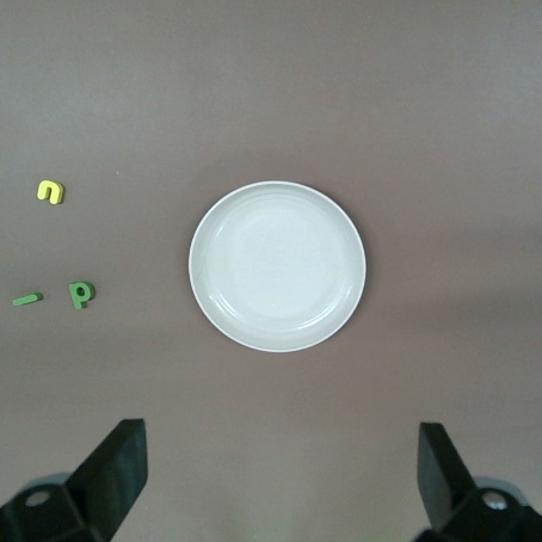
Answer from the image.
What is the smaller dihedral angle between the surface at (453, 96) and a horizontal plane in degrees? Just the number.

0

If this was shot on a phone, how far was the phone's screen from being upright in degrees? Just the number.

74

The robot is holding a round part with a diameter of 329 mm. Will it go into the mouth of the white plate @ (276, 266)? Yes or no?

no

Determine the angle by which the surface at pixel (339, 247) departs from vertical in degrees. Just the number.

68

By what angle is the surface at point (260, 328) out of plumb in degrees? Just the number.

70

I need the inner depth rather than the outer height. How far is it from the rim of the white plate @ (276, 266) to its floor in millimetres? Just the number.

18

